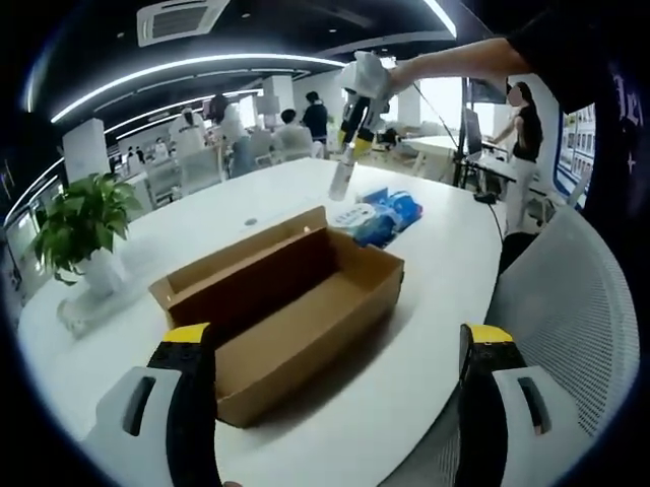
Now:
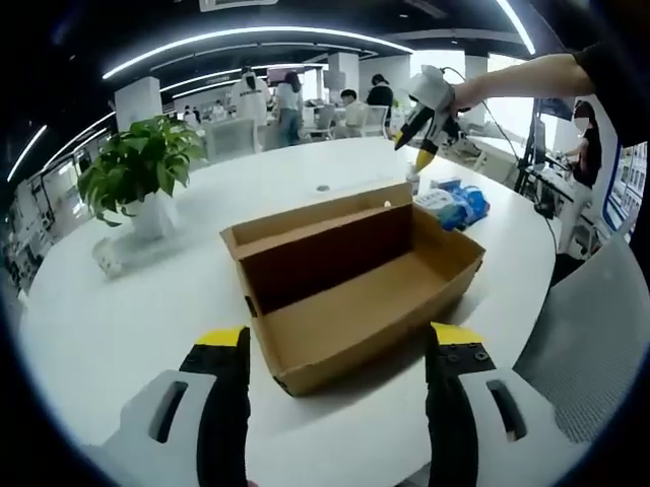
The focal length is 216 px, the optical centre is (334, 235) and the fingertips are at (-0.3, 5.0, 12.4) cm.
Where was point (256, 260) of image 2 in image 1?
[186, 306]
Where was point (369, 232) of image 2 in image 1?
[291, 260]
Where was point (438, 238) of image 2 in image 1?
[356, 256]
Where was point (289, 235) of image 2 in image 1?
[218, 276]
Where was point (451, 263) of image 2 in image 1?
[374, 277]
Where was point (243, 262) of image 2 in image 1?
[172, 310]
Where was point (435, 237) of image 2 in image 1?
[354, 255]
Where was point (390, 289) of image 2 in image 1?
[316, 311]
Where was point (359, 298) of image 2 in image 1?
[288, 324]
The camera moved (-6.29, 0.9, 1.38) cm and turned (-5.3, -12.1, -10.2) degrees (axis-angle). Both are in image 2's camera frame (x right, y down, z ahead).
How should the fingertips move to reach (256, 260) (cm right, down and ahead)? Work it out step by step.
Same point in image 1: (186, 306)
Lens distortion: too large to triangulate
Estimated depth ≈ 24.8 cm
Right of the camera ≈ -9.4 cm
Down from the camera ≈ 3.0 cm
From the fingertips = (right, down, depth) − fingertips = (-9.4, 3.0, 24.8) − (-0.3, 5.0, 12.4) = (-9.1, -2.0, 12.4) cm
Between the fingers? no
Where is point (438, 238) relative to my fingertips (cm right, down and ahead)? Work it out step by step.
Same point in image 1: (356, 256)
Lens distortion: too large to triangulate
Estimated depth ≈ 31.8 cm
Right of the camera ≈ 16.7 cm
Down from the camera ≈ 0.6 cm
From the fingertips = (right, down, depth) − fingertips = (16.7, 0.6, 31.8) − (-0.3, 5.0, 12.4) = (17.0, -4.4, 19.4) cm
Between the fingers? no
